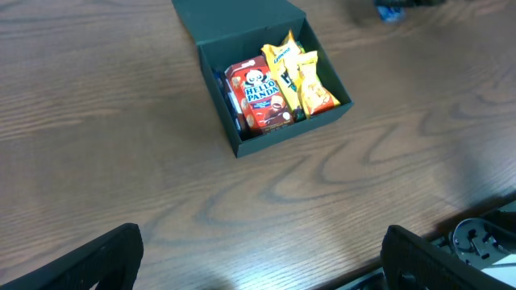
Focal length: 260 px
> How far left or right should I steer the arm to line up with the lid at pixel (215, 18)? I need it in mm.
left by 77 mm
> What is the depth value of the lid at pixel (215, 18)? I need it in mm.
approximately 451 mm
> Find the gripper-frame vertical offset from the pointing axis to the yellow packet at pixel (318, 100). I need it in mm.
down by 52 mm
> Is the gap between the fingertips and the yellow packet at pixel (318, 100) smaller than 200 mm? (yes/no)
no
